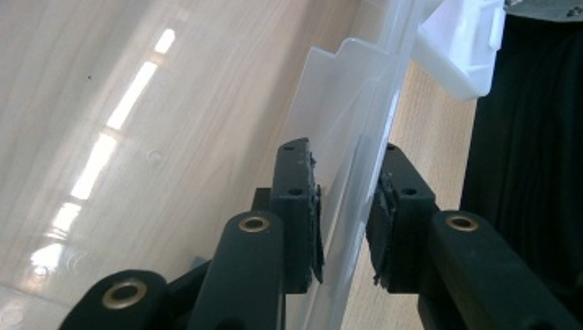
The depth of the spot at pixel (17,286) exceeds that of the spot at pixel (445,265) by 3.2 inches.
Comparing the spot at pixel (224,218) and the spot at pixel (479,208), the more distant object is the spot at pixel (479,208).
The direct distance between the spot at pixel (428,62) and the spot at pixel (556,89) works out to 7.0 inches.
